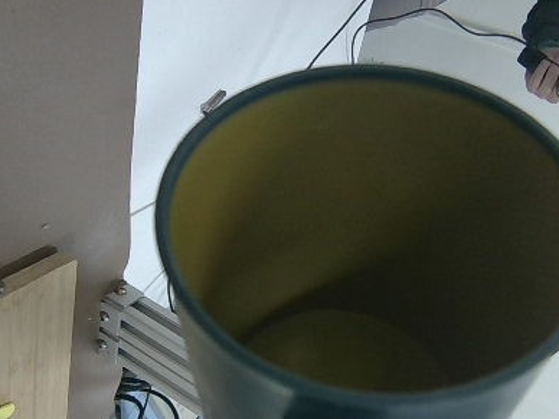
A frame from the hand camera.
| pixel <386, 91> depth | 15.5 cm |
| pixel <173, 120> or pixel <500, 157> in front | pixel <500, 157> |
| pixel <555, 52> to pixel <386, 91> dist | 113.7 cm |
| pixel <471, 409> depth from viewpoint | 10.8 cm |
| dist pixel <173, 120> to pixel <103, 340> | 26.9 cm |
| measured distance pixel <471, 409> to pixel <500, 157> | 6.4 cm |
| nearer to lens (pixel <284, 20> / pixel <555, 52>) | pixel <284, 20> |
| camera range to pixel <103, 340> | 57.4 cm |
